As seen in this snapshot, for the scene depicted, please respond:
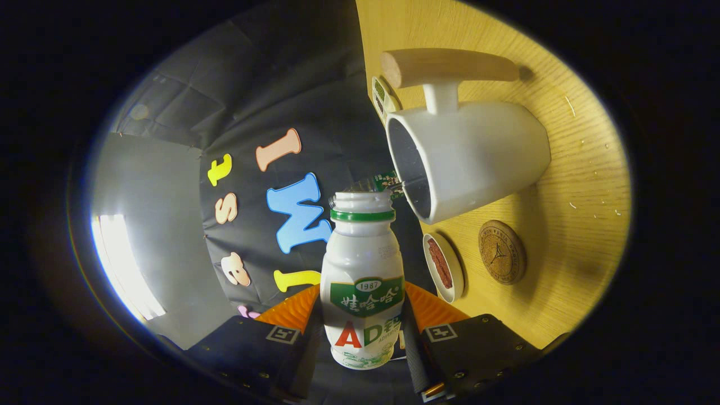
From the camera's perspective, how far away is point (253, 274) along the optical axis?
83.8cm

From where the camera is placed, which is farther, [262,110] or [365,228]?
[262,110]

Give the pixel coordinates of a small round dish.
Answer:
(445, 267)

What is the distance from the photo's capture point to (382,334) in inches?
3.96

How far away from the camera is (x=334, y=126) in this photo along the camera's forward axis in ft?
2.72

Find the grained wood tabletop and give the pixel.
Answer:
(585, 185)

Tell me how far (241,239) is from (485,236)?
1092 mm

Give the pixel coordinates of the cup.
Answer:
(467, 161)

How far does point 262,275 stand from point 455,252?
94.0 centimetres

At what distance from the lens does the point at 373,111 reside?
31.69 inches

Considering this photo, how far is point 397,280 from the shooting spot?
10.4cm

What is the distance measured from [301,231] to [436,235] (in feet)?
2.05

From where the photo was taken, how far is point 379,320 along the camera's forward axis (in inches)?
3.83

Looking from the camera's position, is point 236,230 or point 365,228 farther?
point 236,230

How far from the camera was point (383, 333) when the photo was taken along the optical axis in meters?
0.10

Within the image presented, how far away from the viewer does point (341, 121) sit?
82.5cm

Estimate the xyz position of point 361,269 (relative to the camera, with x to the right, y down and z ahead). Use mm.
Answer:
(-2, 37, 95)

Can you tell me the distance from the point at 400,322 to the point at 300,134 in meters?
0.99

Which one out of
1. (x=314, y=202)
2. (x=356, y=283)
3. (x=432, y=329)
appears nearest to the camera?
(x=432, y=329)

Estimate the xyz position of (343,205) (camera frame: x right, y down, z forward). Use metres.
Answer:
(-0.013, -0.003, 0.103)

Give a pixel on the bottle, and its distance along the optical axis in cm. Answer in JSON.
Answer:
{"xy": [363, 281], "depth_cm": 9.4}
